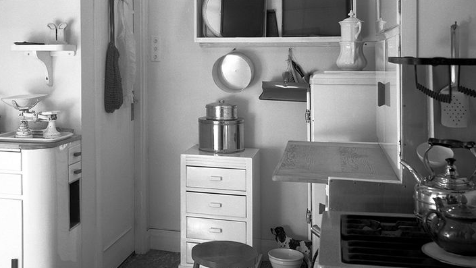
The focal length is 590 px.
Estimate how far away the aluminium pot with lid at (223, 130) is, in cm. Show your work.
Edge pixels: (221, 100), (221, 154)
True span ~ 33.9 cm
Apparent span = 154 - 100 = 54 px
Depth = focal length * true span / apparent span = 590 * 33.9 / 54 = 370.4 cm
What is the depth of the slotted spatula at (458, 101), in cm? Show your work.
Edge pixels: (455, 21), (454, 128)
True span ~ 34.4 cm
Apparent span = sqrt((455 - 454)**2 + (128 - 21)**2) = 107 px
Depth = focal length * true span / apparent span = 590 * 34.4 / 107 = 189.7 cm
